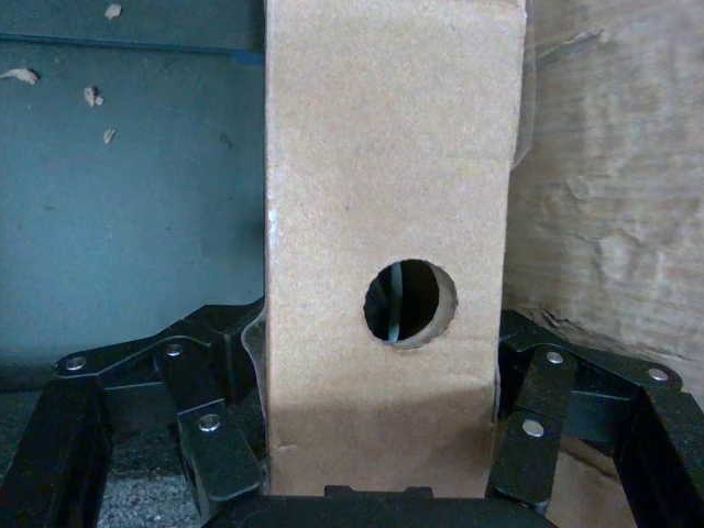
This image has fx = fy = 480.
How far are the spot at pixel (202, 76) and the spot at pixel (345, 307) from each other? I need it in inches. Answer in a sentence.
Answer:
The spot at pixel (202, 76) and the spot at pixel (345, 307) sit about 7.5in from each other.
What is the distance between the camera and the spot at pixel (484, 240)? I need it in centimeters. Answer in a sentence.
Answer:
The camera is separated from the spot at pixel (484, 240) by 10.7cm.
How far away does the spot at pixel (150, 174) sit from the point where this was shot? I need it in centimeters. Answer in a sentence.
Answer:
The spot at pixel (150, 174) appears at a camera distance of 24.7cm.
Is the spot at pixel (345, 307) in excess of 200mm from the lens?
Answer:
no
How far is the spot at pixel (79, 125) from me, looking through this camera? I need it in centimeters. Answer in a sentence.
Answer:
Seen from the camera, the spot at pixel (79, 125) lies at a depth of 23.5cm.
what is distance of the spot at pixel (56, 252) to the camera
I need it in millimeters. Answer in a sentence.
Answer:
Looking through the camera, the spot at pixel (56, 252) is about 243mm away.
